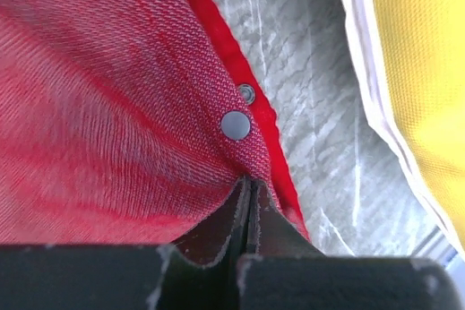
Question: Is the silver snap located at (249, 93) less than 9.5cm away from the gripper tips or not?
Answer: yes

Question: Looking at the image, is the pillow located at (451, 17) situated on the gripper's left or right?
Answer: right

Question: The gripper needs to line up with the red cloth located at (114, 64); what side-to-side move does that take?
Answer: 6cm to the left

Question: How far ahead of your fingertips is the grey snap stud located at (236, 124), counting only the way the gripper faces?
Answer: about 2cm

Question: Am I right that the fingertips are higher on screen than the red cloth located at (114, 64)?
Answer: no

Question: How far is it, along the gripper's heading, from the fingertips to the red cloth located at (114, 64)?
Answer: about 4cm

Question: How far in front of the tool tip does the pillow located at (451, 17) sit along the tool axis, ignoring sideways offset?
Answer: about 2cm

